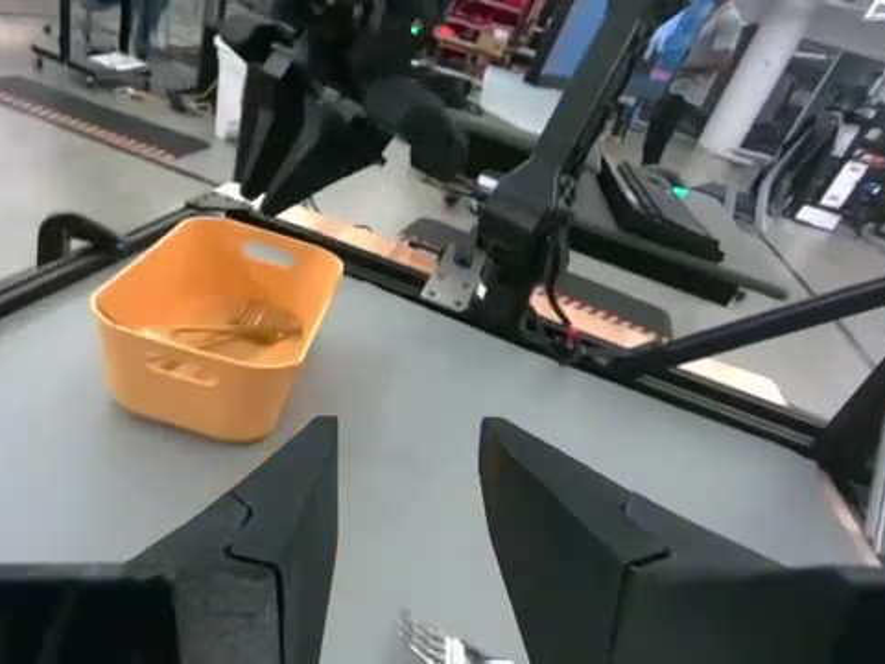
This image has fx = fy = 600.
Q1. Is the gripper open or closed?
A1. The gripper is open.

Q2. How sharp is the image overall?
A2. Somewhat blurry

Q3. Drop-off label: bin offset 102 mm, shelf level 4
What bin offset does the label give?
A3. 102 mm

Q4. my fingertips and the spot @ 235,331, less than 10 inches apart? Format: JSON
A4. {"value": false}

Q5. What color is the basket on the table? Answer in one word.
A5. Orange

